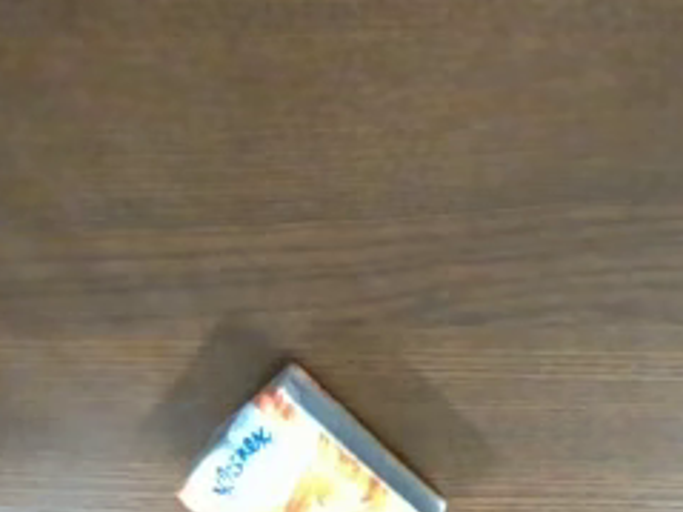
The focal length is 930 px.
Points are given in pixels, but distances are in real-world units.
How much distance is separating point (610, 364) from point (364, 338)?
85 mm

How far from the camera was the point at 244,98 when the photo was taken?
31.4 cm

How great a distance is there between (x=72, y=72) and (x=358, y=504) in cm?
17.1

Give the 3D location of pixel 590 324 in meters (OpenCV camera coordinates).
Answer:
(0.085, 0.023, 0.311)

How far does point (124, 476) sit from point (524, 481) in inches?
5.55

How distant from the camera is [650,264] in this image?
0.305m

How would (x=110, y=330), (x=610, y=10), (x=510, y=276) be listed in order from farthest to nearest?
(x=110, y=330)
(x=510, y=276)
(x=610, y=10)

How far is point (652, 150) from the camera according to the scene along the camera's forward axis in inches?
11.71

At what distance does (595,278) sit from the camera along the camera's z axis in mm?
308

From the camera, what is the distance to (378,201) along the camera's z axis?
1.030 ft

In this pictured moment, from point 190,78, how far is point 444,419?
0.145 meters

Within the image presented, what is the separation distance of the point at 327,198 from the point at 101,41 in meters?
0.092

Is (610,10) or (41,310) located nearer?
(610,10)

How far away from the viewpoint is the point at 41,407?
0.344 meters

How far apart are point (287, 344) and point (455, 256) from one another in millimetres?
66

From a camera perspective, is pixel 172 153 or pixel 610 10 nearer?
pixel 610 10

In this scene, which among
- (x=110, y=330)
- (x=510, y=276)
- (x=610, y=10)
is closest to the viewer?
(x=610, y=10)

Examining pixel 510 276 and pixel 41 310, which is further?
pixel 41 310

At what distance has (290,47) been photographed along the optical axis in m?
0.308

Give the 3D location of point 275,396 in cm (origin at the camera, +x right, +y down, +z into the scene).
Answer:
(-2.0, 4.4, 30.5)

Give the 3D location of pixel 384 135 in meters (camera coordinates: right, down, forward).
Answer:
(0.015, -0.040, 0.309)

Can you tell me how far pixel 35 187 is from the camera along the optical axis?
0.330 meters

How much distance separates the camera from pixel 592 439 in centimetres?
31.9
